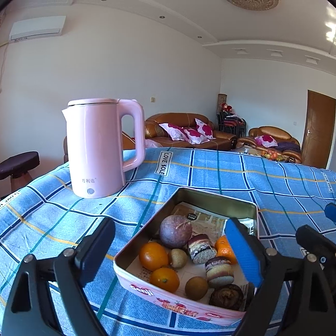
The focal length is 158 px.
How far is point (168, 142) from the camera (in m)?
2.175
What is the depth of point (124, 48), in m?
1.825
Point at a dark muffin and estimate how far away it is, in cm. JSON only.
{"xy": [227, 297], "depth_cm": 11.8}
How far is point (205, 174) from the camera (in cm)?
42.2
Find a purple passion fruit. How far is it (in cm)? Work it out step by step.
Position in the image: (175, 231)
Edge pixels: (159, 231), (192, 231)
Apparent span = 192 - 159 = 33 px
Physical span ≈ 4.4 cm
Distance = focal length * physical span / apparent span = 158 * 4.4 / 33 = 21.1 cm
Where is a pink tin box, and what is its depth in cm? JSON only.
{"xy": [174, 302], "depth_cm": 11.4}
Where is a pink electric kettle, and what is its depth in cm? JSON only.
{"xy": [99, 147], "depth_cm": 30.5}
